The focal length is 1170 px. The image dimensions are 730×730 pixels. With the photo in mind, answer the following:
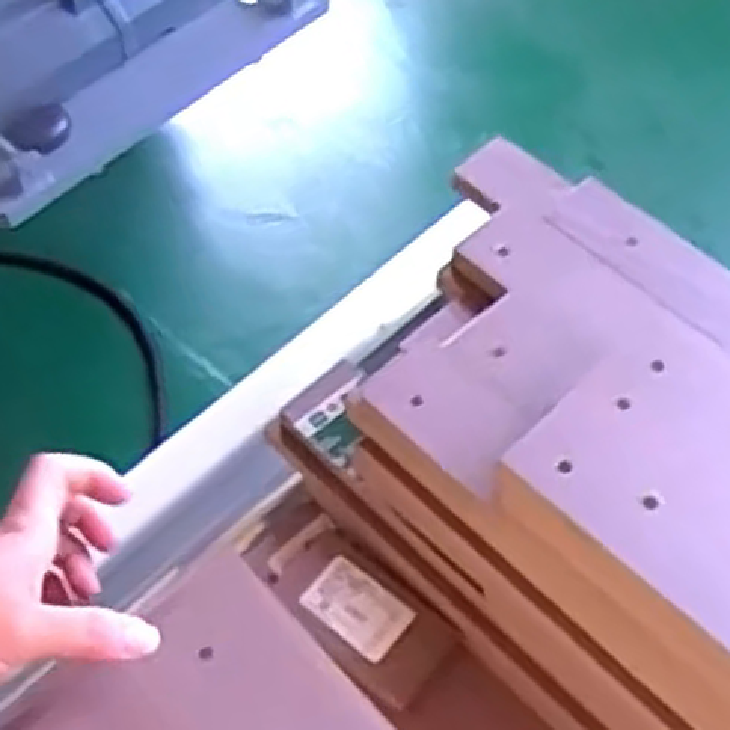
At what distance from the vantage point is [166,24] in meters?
1.217

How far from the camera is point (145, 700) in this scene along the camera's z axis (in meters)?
0.512

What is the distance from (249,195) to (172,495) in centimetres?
100.2

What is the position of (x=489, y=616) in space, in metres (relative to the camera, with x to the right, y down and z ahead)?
(0.070, 0.143, 0.695)

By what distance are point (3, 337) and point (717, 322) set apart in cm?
128.7

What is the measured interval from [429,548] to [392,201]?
3.701 feet

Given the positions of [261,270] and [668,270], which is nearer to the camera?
[668,270]

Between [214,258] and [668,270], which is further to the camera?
[214,258]

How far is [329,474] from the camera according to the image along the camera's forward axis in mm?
754

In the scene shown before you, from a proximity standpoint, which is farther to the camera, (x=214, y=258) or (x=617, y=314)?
(x=214, y=258)

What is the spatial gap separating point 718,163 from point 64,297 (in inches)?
49.64

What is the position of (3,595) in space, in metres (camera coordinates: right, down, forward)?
(-0.151, 0.096, 0.486)

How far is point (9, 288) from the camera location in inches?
68.32

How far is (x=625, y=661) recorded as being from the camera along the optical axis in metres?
0.608

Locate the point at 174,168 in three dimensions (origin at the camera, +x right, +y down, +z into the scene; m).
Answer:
(-0.282, -0.292, 1.703)

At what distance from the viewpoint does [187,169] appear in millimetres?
1722

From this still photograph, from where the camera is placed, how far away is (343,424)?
76.2 centimetres

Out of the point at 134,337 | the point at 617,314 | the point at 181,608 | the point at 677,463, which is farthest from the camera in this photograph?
the point at 134,337

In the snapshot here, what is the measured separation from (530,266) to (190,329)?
39.23 inches

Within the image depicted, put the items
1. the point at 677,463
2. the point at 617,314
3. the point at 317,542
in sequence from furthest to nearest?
the point at 317,542 > the point at 617,314 > the point at 677,463

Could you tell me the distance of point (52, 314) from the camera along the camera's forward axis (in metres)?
1.726

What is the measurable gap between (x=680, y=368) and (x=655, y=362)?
1.4cm

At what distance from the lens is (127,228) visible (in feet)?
5.599
